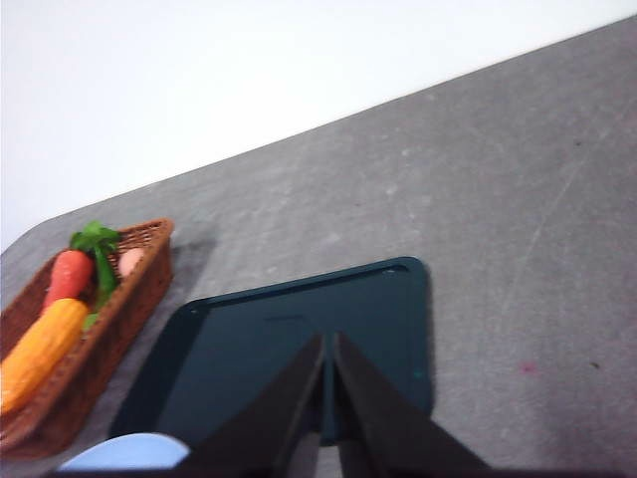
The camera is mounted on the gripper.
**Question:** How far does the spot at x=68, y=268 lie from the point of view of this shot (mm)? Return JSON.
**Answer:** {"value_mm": 531}

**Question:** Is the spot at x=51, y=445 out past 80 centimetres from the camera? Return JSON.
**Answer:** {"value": false}

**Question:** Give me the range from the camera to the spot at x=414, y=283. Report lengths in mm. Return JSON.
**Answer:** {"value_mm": 364}

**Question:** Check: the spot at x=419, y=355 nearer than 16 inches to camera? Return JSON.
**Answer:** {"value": true}

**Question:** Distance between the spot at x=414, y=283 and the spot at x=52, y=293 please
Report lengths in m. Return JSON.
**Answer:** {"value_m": 0.416}

